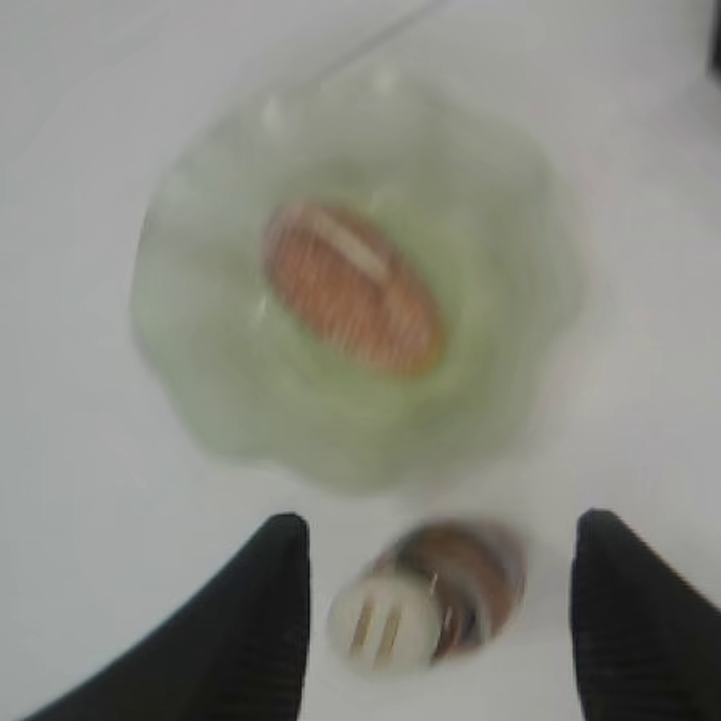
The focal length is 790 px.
how much do we translate the arm in the plane perpendicular to the gripper's axis to target the coffee seen at [428, 613]
Answer in metres. Answer: Jog 0.002 m to the left and 0.076 m down.
how far till the fingertips are even with the plate seen at [216, 405]
Answer in metres. Answer: Something like 0.254 m.
the depth at the coffee seen at [428, 613]? Answer in metres. Answer: I'd say 0.228 m.
In which lateral direction, left or right, does the plate seen at [216, 405] sit relative to the gripper? Answer: Easy: left.
